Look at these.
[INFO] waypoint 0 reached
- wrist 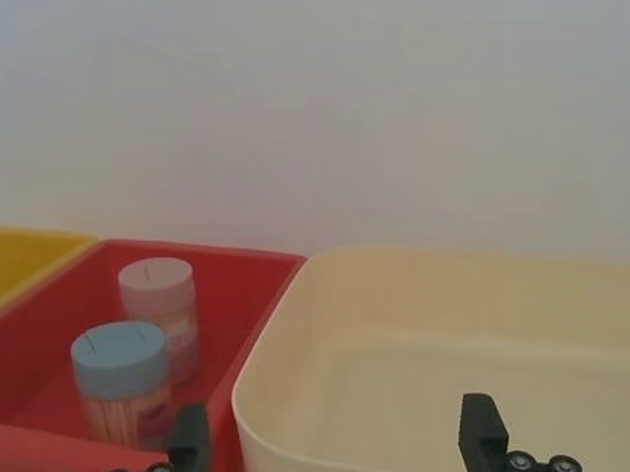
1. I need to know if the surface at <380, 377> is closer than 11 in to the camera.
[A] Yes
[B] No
B
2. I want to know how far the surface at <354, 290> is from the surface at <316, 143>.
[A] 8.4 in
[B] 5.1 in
B
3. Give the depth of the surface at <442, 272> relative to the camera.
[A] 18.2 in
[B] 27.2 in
A
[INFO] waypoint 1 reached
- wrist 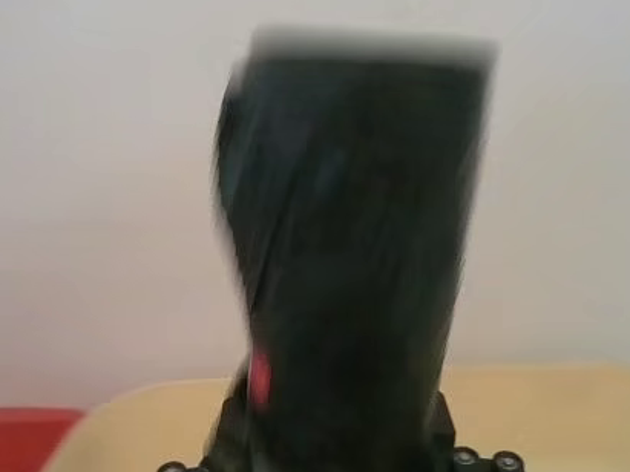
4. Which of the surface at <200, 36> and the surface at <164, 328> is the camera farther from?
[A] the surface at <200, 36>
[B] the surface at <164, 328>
B
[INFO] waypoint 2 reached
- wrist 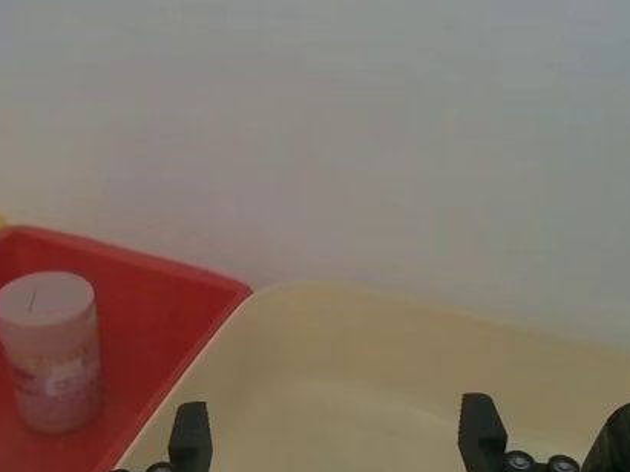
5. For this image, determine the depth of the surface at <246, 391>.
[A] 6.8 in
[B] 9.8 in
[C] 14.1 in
C
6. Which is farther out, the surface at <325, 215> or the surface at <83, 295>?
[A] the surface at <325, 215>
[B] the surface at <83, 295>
A
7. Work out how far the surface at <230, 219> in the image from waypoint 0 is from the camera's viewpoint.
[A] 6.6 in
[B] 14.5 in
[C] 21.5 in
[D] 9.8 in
C
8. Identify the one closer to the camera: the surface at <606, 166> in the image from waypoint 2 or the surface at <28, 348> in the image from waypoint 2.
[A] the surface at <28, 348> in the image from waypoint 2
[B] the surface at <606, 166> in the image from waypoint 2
A
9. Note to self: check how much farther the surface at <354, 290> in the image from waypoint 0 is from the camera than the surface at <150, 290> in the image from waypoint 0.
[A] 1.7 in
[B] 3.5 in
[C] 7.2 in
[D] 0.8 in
B
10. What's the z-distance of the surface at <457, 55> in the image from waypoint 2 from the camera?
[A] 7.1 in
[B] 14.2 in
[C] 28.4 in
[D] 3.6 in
B
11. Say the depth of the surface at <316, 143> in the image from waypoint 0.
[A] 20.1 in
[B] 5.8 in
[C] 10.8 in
A
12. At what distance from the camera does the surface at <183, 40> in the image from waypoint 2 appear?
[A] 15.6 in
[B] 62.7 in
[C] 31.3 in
A
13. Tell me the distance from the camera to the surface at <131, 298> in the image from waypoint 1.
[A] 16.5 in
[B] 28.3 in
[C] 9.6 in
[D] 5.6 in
A
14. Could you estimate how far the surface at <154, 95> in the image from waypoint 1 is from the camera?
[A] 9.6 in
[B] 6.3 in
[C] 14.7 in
C
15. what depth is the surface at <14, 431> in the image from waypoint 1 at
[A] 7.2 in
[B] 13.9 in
B
